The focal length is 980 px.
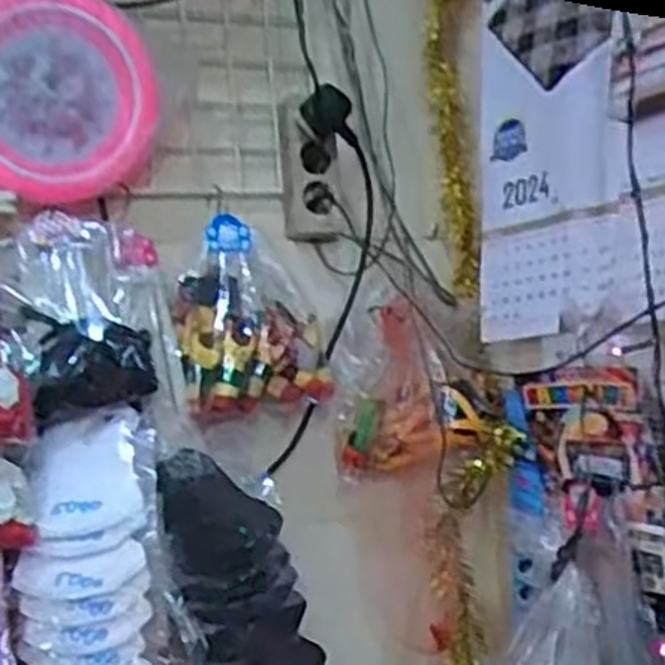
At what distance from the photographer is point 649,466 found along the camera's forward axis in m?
0.908

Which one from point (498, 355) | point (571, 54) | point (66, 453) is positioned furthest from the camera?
point (498, 355)

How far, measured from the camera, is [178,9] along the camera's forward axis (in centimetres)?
109.6

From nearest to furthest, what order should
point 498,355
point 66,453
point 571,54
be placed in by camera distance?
point 66,453 < point 571,54 < point 498,355

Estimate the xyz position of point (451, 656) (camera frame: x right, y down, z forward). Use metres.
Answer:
(0.135, 0.367, 1.104)

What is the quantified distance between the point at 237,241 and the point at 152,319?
0.478 feet

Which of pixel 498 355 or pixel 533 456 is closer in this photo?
pixel 533 456

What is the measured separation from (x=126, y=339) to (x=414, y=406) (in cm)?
34.8

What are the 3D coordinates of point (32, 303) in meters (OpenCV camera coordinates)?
(-0.302, -0.030, 0.978)

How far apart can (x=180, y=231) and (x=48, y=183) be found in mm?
147

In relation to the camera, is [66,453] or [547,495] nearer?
[66,453]

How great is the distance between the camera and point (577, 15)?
1.035m

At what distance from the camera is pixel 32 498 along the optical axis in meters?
0.891

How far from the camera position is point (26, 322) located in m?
0.956

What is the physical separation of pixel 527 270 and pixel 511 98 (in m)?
0.195

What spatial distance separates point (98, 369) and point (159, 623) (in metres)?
0.249

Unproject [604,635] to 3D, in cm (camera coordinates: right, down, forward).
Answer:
(25.6, 28.6, 93.0)

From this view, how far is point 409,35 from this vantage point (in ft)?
4.060

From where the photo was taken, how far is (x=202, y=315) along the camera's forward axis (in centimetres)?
103.5

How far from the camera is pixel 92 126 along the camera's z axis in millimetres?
1012

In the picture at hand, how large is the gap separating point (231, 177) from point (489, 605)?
595mm

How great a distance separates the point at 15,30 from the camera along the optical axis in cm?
97.8

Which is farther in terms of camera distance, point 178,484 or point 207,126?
point 207,126
